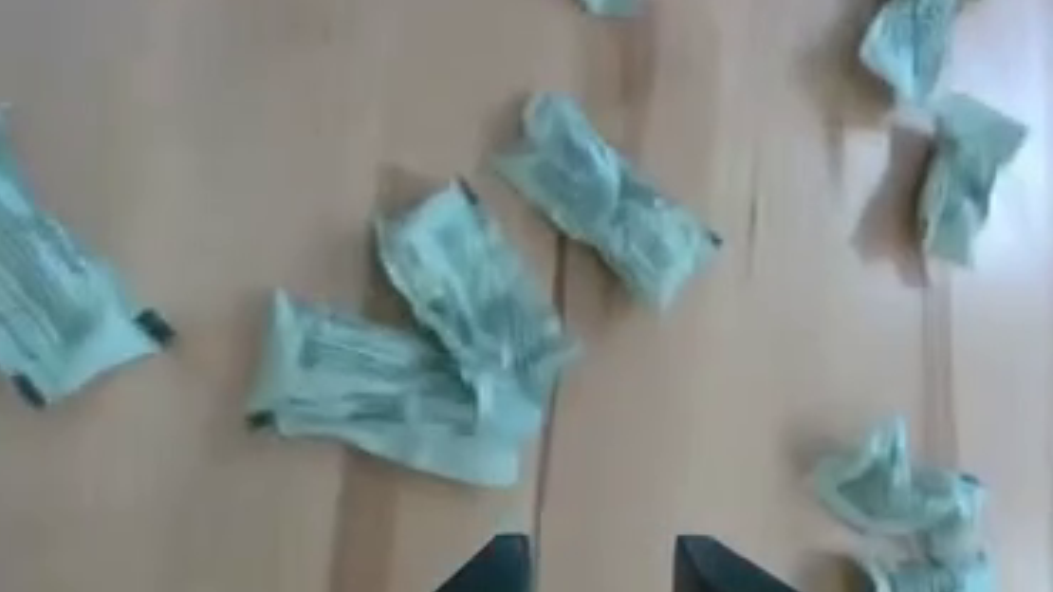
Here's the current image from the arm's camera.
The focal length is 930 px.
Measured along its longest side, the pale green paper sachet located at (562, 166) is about 5.1 centimetres.
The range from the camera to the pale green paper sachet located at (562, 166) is 21.0 centimetres.
